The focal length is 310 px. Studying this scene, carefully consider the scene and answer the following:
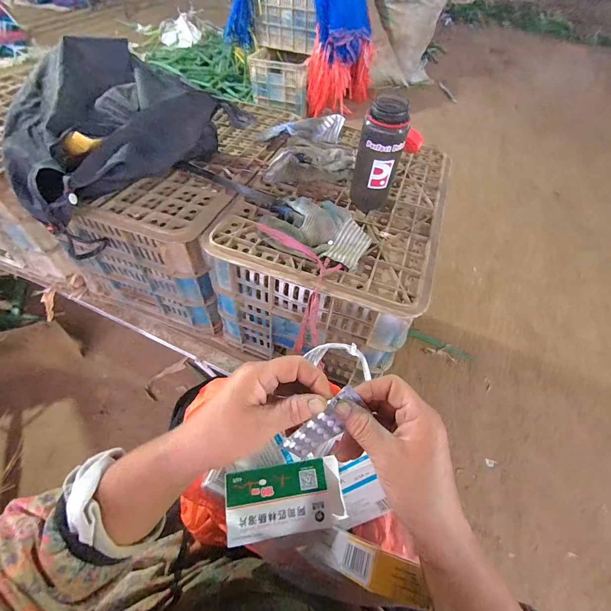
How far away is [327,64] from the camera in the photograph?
173.1 cm

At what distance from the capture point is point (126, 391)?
2.956 feet

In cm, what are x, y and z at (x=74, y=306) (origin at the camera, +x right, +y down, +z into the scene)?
(-75.8, 0.4, 101.6)

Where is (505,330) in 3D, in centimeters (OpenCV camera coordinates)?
(67.2, 8.4, 103.8)

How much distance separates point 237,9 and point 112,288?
2.032m

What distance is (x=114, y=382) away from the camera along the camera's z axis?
897mm

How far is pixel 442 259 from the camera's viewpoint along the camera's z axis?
127.3 centimetres

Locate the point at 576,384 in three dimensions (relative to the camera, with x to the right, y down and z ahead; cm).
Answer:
(84.8, 24.7, 96.9)

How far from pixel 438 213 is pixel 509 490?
2.351ft

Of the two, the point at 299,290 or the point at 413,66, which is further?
the point at 413,66

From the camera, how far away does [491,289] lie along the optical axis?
3.845ft

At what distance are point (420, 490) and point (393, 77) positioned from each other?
108.18 inches

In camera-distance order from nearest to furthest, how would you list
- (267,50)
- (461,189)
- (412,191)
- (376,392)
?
(376,392)
(412,191)
(461,189)
(267,50)

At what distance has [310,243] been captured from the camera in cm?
46.9

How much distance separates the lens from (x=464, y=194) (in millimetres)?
1570

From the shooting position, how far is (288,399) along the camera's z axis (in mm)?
259

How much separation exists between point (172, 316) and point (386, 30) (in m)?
2.590

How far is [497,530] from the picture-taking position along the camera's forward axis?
724 millimetres

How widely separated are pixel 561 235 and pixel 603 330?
51.0 centimetres

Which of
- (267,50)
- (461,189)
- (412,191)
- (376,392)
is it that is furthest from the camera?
(267,50)

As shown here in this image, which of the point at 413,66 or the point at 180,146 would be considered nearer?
the point at 180,146

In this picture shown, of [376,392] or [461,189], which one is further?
[461,189]

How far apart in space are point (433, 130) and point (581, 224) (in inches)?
42.88
